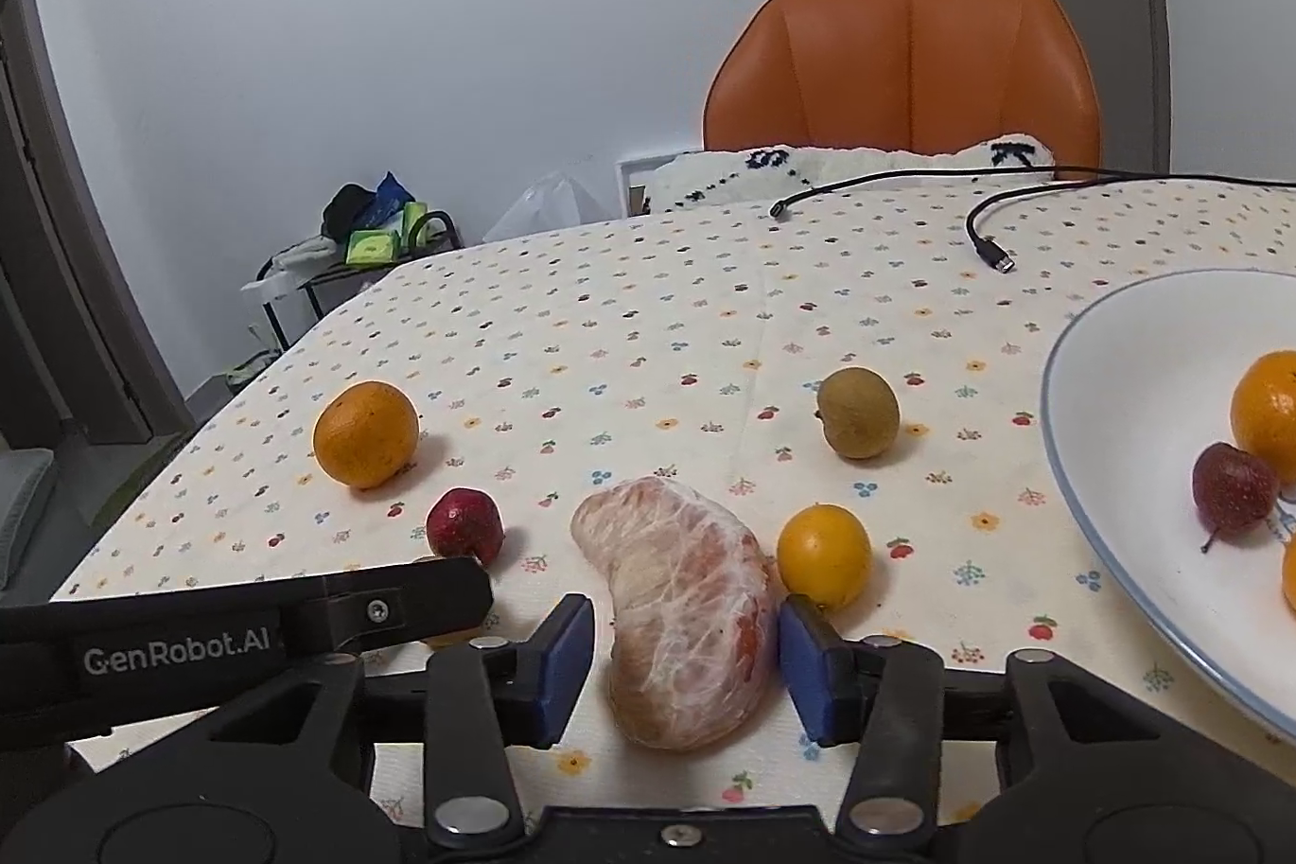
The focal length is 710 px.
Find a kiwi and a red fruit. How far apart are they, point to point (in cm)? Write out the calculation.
Kiwi: at (858, 405), depth ≈ 20.7 cm
Red fruit: at (464, 525), depth ≈ 20.3 cm
Gap in the image plane ≈ 12.3 cm
Depth gap = 20.7 − 20.3 = 0.4 cm
Total distance = √(gap in the image plane² + depth gap²) = √(12.3² + 0.4²) = 12.3 cm
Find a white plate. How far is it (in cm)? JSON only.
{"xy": [1142, 376], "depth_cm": 18.5}
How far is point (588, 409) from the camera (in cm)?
27.7
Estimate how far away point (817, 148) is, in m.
0.732
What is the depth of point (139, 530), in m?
0.276
